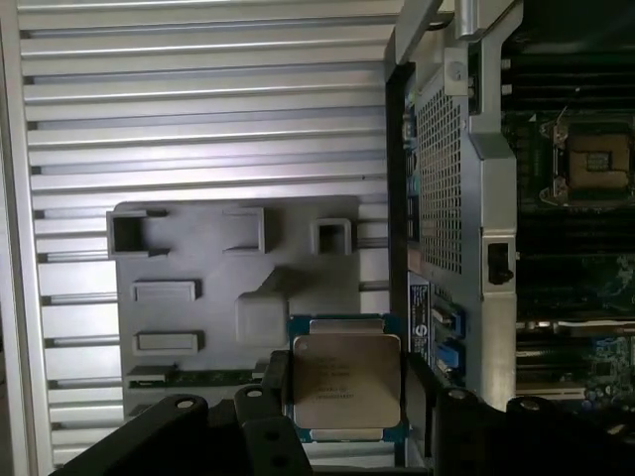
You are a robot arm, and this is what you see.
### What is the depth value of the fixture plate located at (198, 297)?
Estimated at 342 mm.

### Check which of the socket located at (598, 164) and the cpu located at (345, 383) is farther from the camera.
I think the socket.

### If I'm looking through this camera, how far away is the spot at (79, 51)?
Roughly 338 mm.

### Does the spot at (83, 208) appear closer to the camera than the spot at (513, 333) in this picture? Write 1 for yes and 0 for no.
0

